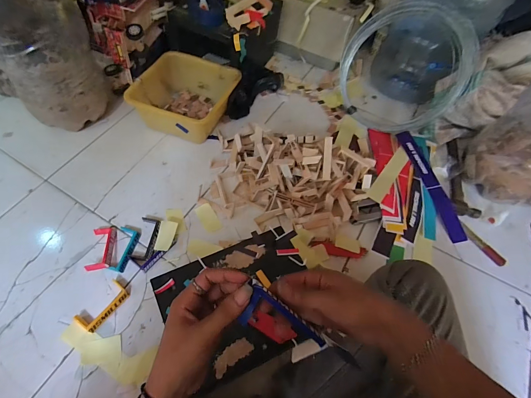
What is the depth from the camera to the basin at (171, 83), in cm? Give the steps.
Edge pixels: (129, 85), (222, 117)
True span across the line of sight ≈ 30.2 cm
Span in pixels = sqrt((222 - 129)^2 + (117 - 85)^2) = 98 px
Focal length ≈ 290 px
Distance from the camera = focal length * true span / span in pixels = 290 * 30.2 / 98 = 89.4 cm
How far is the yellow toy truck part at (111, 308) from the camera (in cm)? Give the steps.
Edge pixels: (127, 284), (83, 329)
True span across the line of sight ≈ 13.6 cm
Span in pixels = sqrt((127 - 83)^2 + (329 - 284)^2) = 63 px
Distance from the camera = focal length * true span / span in pixels = 290 * 13.6 / 63 = 62.6 cm
